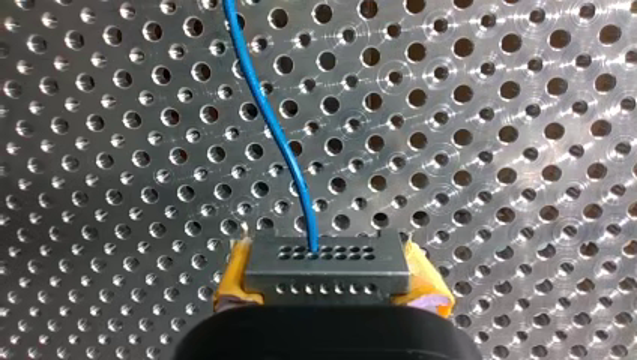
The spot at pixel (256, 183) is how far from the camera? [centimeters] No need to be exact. about 23 cm
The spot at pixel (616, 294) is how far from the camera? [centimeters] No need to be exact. about 23 cm
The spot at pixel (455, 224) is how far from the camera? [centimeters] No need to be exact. about 23 cm
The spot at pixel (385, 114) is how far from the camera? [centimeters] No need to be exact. about 21 cm
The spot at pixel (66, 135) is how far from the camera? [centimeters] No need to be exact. about 23 cm
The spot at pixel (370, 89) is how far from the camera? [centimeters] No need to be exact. about 21 cm
